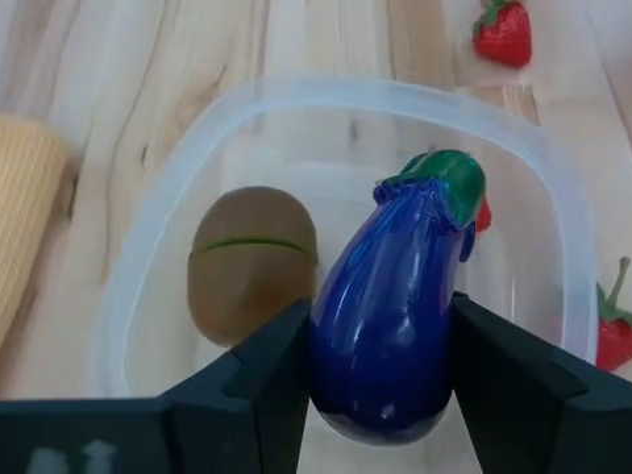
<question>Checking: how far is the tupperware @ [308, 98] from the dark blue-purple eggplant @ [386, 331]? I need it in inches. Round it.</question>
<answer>Estimated: 6 in.</answer>
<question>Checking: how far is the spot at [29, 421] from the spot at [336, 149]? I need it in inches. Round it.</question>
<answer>Estimated: 8 in.</answer>
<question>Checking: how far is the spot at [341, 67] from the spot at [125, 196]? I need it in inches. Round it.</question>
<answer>Estimated: 6 in.</answer>
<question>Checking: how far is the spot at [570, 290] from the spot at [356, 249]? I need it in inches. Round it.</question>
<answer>Estimated: 4 in.</answer>
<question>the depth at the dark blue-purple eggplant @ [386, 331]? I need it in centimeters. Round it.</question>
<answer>Its depth is about 8 cm.</answer>
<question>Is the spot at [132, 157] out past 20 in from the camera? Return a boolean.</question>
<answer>false</answer>
